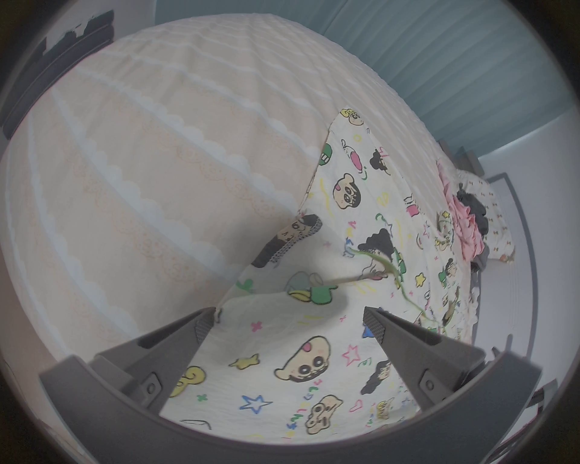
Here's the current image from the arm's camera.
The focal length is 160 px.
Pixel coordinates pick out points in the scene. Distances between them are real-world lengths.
### How long would a straight line from the spot at (289, 214) to the spot at (207, 168) be?
Somewhere around 0.081 m.

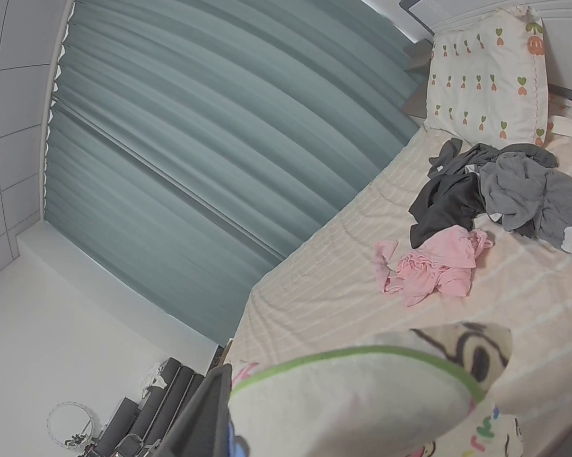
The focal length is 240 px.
### How long would a straight line from the spot at (74, 152) to the spot at (60, 307) be?
Somewhere around 1.798 m.

